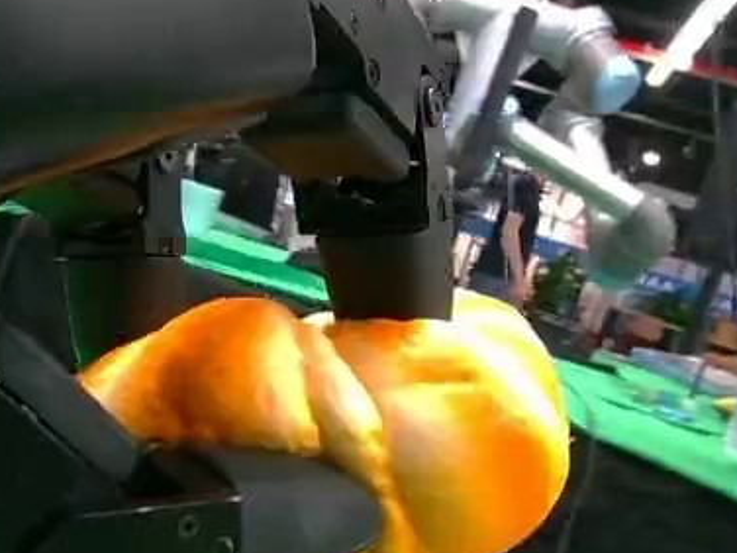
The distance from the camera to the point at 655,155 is 157.2in.
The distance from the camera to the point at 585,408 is 35.0in.
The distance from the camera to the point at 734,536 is 33.0in.
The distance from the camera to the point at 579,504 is 34.0in.
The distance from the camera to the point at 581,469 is 34.0in.
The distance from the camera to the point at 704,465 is 33.2in.
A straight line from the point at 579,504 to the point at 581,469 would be 1.6in long.
